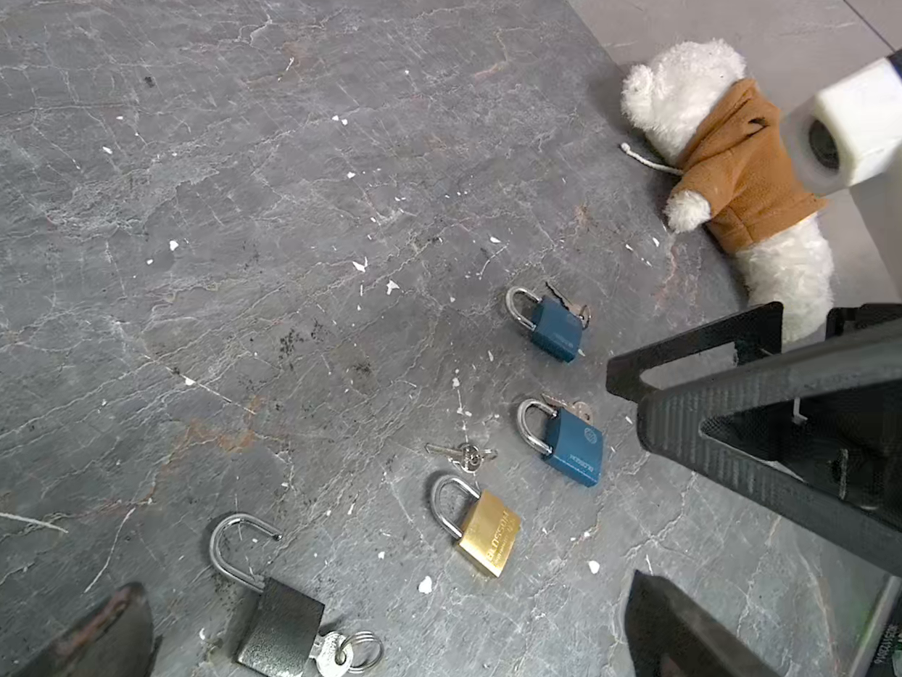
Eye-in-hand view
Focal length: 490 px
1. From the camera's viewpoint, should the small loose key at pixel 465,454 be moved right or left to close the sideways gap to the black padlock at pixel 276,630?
left
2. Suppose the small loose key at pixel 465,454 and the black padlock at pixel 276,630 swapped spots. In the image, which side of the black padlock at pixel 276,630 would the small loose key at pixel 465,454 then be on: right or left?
left
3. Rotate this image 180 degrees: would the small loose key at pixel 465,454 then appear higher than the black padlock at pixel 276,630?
no
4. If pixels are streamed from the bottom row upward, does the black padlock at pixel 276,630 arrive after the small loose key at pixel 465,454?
no
